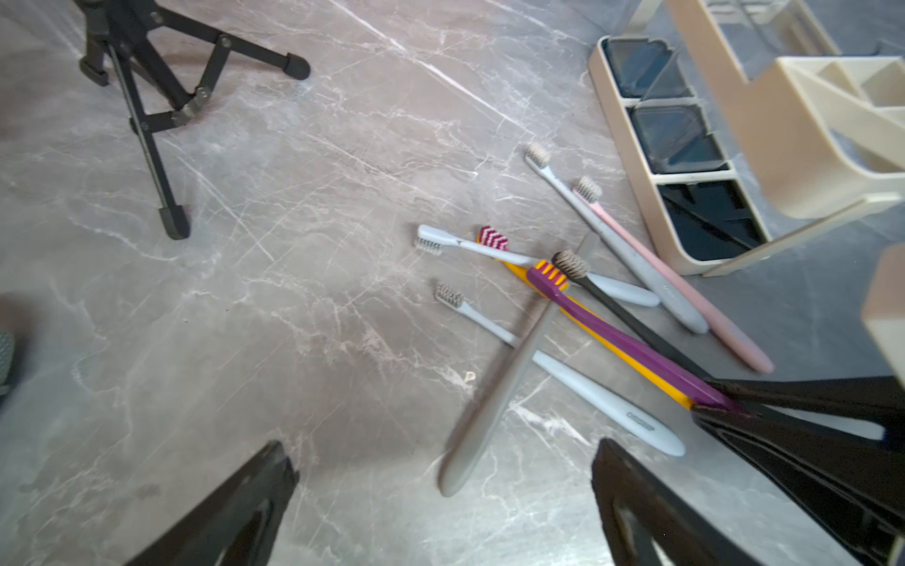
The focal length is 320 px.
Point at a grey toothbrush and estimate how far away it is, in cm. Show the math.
Location: (463, 458)
Opposite edges: (442, 494), (555, 303)
Span in the image = sqrt((555 - 442)^2 + (494 - 303)^2) = 222 px
Actual span: about 13.6 cm
Distance from the camera = focal length * actual span / span in the image = 320 * 13.6 / 222 = 19.6 cm
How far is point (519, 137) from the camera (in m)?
0.282
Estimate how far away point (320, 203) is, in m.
0.244
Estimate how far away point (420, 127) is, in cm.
27.6
